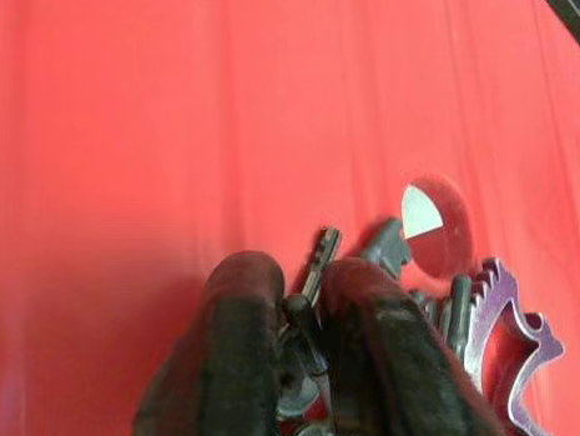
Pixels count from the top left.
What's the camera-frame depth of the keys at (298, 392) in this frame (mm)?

~110 mm

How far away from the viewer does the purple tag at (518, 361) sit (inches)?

~6.3 in

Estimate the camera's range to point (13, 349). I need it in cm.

~8.2 cm

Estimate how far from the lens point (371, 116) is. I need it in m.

~0.155 m

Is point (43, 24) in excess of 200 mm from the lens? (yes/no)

No

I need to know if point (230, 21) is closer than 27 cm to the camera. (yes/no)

Yes

